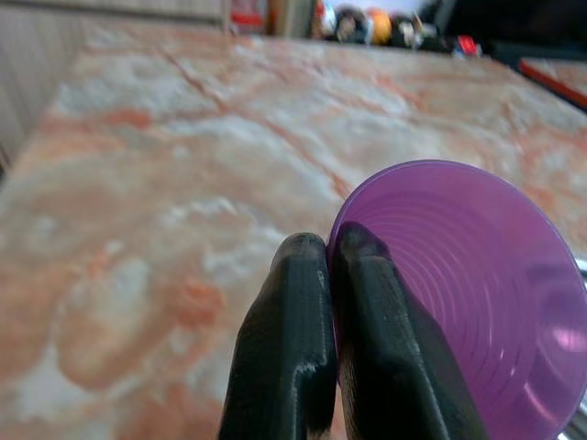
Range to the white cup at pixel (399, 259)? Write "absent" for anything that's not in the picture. absent
